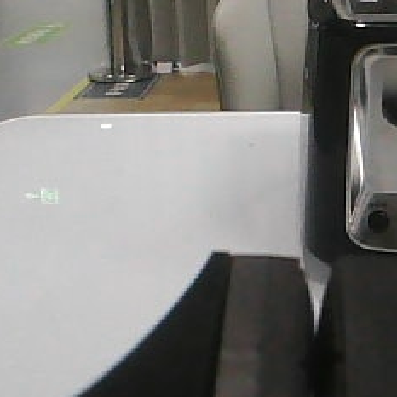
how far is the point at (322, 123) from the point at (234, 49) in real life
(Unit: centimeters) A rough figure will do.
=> 91 cm
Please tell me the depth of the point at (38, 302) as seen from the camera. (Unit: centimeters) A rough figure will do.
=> 57 cm
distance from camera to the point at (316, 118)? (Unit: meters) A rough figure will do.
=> 0.53 m
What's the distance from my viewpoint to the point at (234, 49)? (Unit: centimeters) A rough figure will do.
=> 141 cm
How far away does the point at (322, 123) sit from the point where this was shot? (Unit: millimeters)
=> 521 mm
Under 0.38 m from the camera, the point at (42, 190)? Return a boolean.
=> false
